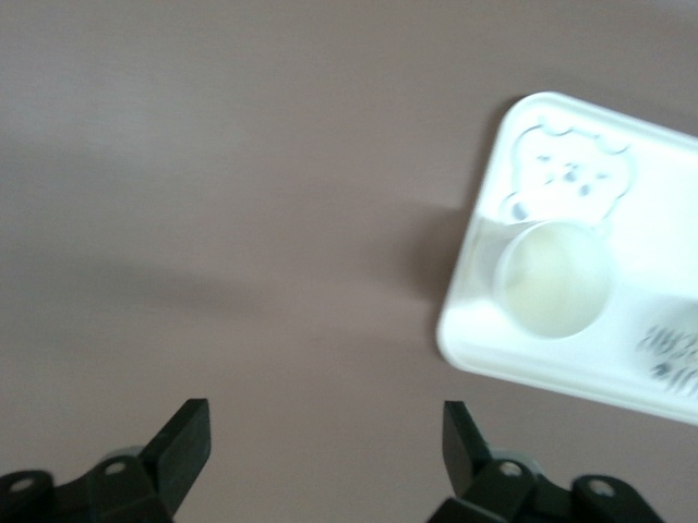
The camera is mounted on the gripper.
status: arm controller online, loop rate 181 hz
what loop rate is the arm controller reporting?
181 hz
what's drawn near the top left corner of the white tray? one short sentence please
there's a simple outline of a cartoon animal that looks like a bear.
What depth would a depth sensor at the camera report for point column 357, row 177? Tell me briefly.
I'd say 31.7 cm.
depth from camera for the tray at pixel column 654, row 184
Answer in a sentence.
The camera is 33.3 cm from the tray at pixel column 654, row 184.
Judging from the image, how far is point column 262, row 20 from the tray at pixel column 654, row 184? Tell me briefly.
About 32.5 cm, straight-line.
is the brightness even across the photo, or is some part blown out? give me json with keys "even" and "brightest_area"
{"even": false, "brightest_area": "the right side"}
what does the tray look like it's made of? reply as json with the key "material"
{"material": "plastic"}
